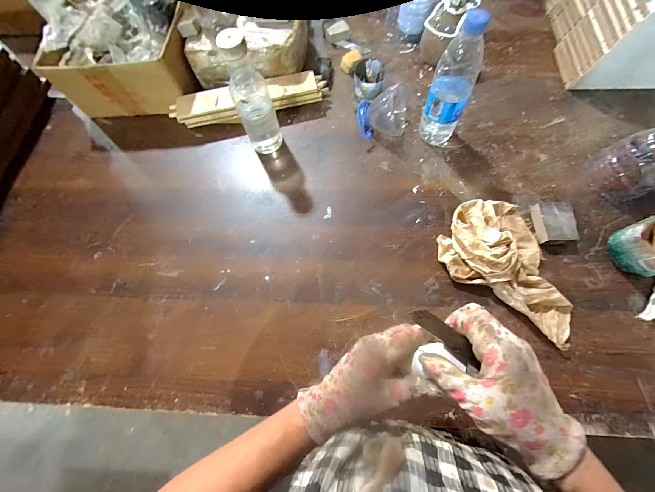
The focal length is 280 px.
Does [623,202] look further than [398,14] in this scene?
No

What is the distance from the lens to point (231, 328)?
1.501 ft

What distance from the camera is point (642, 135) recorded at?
0.47 m

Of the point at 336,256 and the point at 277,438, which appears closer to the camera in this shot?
the point at 277,438

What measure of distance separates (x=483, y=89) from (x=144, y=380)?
33.52 inches

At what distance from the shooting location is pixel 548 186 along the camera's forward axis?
51.6cm

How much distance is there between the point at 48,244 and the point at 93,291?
0.12 m

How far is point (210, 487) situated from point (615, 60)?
87.9 centimetres

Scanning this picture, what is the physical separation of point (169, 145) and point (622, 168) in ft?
2.74

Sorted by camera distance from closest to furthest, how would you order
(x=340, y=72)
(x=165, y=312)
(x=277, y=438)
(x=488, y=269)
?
(x=277, y=438), (x=488, y=269), (x=165, y=312), (x=340, y=72)

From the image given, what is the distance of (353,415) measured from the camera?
255 millimetres

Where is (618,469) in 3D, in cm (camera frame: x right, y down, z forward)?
(110.4, 84.8, 105.6)

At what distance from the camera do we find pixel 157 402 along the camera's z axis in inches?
16.85

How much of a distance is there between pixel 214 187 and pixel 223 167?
0.146 ft

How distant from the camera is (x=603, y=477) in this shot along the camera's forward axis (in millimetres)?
209

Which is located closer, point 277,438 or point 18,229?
point 277,438

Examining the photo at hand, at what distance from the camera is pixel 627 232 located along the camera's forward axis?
0.42 m

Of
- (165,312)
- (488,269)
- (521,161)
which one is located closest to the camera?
(488,269)

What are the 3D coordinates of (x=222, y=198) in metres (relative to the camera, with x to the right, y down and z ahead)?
(-0.205, -0.093, 0.541)

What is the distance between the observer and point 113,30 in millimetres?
543

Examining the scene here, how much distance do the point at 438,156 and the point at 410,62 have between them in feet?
0.85

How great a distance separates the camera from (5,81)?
24.51 inches

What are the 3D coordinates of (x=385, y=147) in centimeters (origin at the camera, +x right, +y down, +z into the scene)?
(11.7, -19.6, 55.7)
